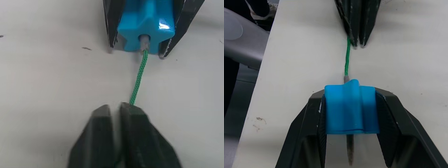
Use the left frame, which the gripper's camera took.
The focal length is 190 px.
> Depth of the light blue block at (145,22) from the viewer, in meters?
0.102
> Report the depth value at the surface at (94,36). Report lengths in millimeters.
131
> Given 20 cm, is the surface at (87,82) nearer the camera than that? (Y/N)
Y
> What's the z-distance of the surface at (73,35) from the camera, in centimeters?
12.9
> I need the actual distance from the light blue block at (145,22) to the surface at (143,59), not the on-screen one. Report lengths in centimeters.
2.3
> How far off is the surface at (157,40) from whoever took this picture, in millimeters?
113
